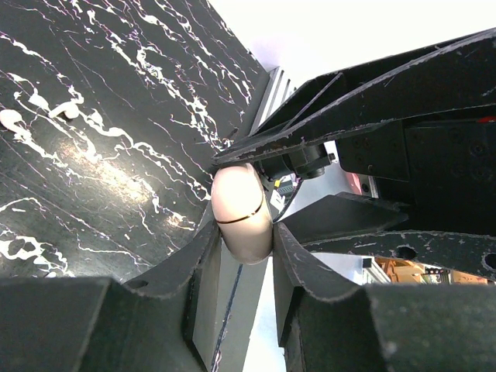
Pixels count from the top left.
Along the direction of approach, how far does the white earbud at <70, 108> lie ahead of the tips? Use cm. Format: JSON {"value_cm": 21.4}
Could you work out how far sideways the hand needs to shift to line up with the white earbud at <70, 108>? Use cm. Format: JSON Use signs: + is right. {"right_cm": -20.9}
